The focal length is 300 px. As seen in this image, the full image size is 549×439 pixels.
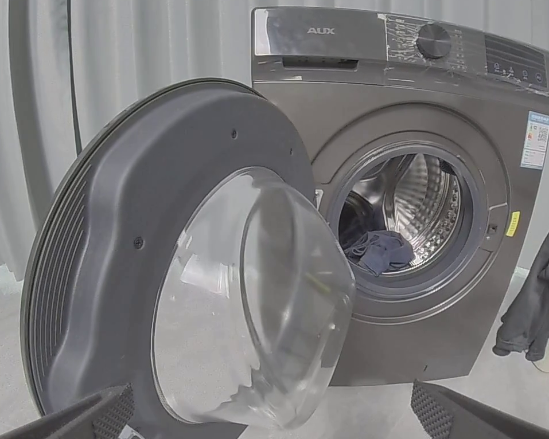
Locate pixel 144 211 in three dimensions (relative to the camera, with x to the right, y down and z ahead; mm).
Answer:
(-80, -6, 174)

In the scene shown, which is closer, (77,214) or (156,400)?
(77,214)

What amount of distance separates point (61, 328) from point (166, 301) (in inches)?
2.90

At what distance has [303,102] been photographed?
1.516 ft

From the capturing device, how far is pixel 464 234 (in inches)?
22.04

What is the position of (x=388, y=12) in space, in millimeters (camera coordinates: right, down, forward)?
(183, -334, 410)

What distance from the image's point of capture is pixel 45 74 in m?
0.824

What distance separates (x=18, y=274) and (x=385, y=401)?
1.397 metres

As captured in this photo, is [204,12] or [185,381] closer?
[185,381]

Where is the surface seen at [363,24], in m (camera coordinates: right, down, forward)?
(0.140, -0.307, 0.413)

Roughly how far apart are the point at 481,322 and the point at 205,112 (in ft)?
2.469

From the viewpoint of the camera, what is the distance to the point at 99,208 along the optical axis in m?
0.158

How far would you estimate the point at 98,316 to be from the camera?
153 millimetres

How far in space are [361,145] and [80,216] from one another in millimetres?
445

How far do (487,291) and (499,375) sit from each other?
0.283 metres

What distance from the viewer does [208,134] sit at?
8.52 inches

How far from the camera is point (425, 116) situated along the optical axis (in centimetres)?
46.8

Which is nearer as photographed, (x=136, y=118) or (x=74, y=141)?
(x=136, y=118)

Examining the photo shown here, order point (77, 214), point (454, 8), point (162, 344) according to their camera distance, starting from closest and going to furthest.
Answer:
point (77, 214) → point (162, 344) → point (454, 8)

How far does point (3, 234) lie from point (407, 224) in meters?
1.460

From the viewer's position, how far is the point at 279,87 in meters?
0.455

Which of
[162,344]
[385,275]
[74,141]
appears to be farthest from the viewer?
[74,141]

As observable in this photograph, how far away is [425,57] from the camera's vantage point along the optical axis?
1.367ft
